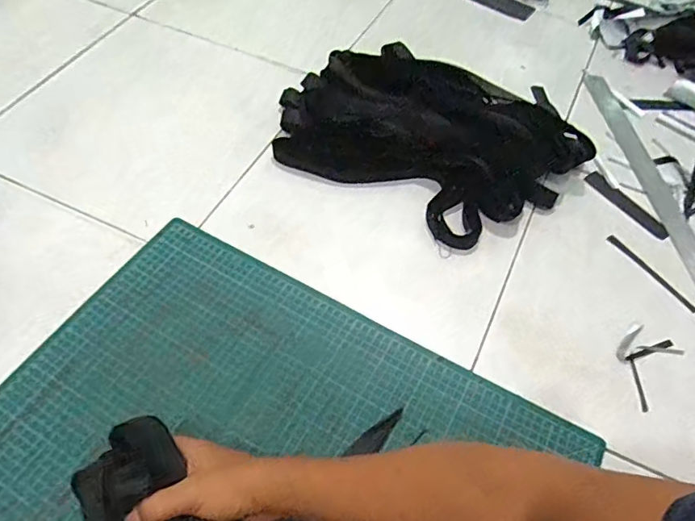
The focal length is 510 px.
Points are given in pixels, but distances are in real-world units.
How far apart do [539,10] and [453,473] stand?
36.60 inches

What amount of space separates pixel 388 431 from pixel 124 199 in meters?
0.471

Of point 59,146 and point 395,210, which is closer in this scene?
point 395,210

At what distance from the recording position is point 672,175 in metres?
0.724

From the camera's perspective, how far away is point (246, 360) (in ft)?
1.909

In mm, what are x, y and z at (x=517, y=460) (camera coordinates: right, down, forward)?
(107, 126, 312)

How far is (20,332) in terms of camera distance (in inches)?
24.47

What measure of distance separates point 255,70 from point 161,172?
24.7 cm

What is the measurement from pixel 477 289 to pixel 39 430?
1.663 feet

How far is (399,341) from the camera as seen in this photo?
1.948 feet

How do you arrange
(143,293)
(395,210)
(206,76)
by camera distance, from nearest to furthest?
(143,293), (395,210), (206,76)

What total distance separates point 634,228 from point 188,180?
62.9 cm

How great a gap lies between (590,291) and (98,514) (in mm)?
581

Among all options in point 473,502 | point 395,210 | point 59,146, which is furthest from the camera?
point 59,146

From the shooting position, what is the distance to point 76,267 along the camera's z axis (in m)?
0.662

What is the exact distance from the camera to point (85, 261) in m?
0.665

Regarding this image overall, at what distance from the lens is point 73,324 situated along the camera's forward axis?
2.009 feet

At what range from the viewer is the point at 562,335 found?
59.9 cm

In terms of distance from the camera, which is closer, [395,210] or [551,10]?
[395,210]

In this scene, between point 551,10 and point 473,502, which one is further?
point 551,10

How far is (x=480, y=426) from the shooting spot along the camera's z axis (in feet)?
1.772

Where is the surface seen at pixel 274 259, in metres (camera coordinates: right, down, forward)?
(-0.096, -0.001, 0.680)

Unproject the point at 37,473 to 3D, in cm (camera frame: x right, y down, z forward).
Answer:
(-30.6, 21.1, 52.4)
